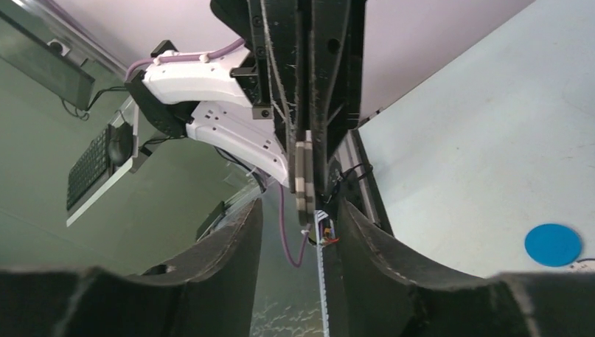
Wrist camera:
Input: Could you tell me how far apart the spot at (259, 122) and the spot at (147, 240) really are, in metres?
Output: 1.056 metres
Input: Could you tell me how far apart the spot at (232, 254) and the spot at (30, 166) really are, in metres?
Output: 1.301 metres
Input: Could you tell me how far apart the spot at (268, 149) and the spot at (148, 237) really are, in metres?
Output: 1.049 metres
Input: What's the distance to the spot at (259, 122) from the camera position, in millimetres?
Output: 533 millimetres
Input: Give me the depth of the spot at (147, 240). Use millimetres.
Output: 1339 millimetres
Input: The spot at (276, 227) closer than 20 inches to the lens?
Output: no
